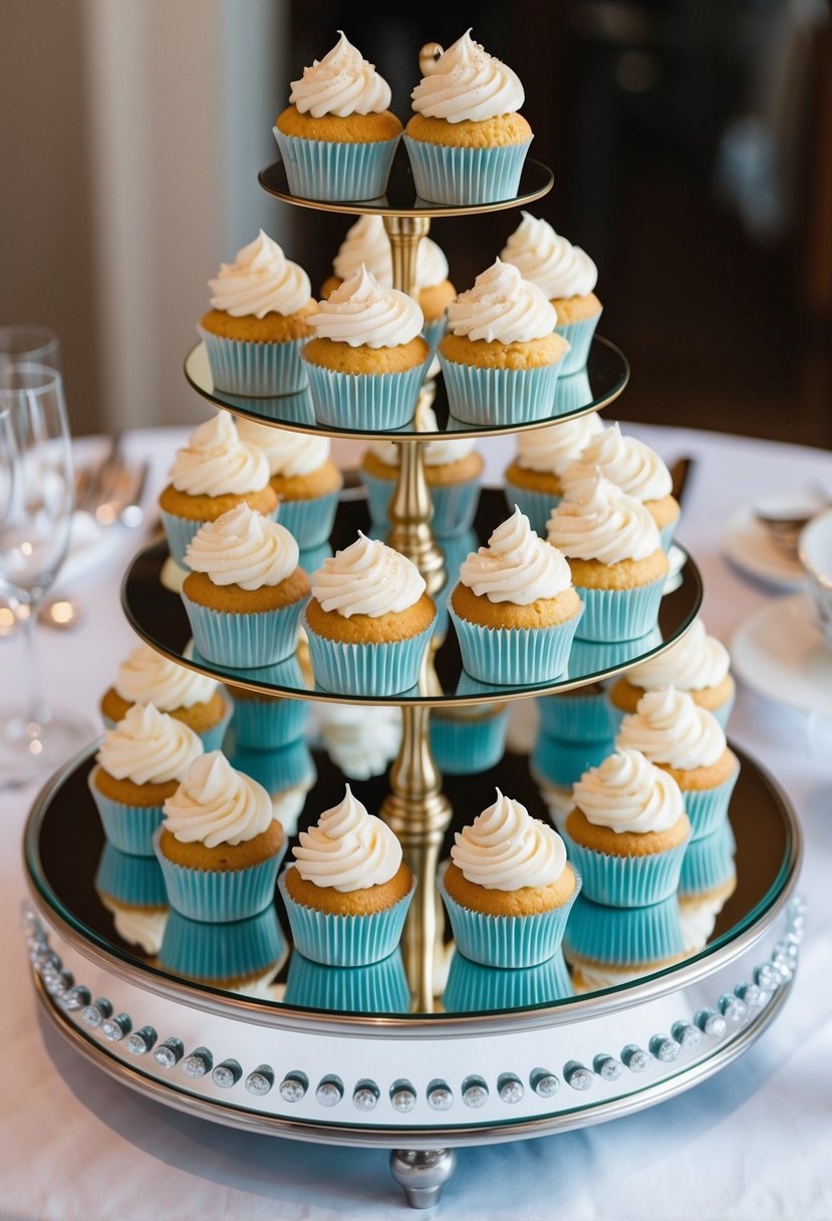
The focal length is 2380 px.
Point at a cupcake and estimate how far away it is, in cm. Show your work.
Location: (515, 608)
Edges: (514, 684), (516, 509)
Size in pixels = √((516 - 514)² + (684 - 509)²) = 175 px
Real size ≈ 8.6 cm
Distance = focal length × real size / size in pixels = 2380 × 8.6 / 175 = 117.0 cm
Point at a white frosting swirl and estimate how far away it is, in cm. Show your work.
Location: (509, 848)
Edges: (454, 840), (565, 857)
Size in pixels = √((565 - 454)² + (857 - 840)²) = 112 px
Real size ≈ 5.4 cm
Distance = focal length × real size / size in pixels = 2380 × 5.4 / 112 = 114.8 cm
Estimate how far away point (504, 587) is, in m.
1.168
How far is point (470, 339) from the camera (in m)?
1.199
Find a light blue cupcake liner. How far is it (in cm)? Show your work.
Location: (508, 932)
Edges: (452, 931), (562, 933)
Size in pixels = √((562 - 452)² + (933 - 931)²) = 110 px
Real size ≈ 5.3 cm
Distance = focal length × real size / size in pixels = 2380 × 5.3 / 110 = 114.7 cm
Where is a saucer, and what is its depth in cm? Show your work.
Location: (785, 656)
Edges: (759, 611), (822, 716)
Size in pixels = √((822 - 759)² + (716 - 611)²) = 122 px
Real size ≈ 7.6 cm
Distance = focal length × real size / size in pixels = 2380 × 7.6 / 122 = 148.3 cm
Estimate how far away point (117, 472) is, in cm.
171.0
